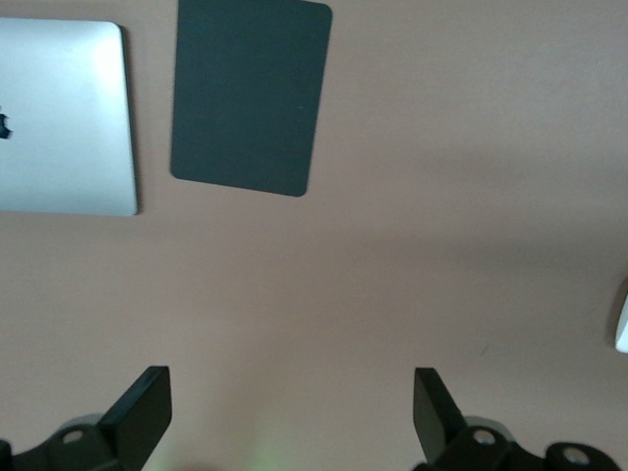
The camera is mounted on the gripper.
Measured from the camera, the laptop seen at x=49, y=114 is forty-six centimetres away.
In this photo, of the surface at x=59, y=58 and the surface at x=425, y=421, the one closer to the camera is the surface at x=425, y=421.
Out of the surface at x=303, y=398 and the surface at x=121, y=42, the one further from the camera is the surface at x=303, y=398.
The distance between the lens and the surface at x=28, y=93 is forty-six centimetres.
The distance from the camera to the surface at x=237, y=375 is fifty-seven centimetres.
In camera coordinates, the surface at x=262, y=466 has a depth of sixty-two centimetres.
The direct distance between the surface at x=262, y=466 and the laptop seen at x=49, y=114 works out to fifty-six centimetres.
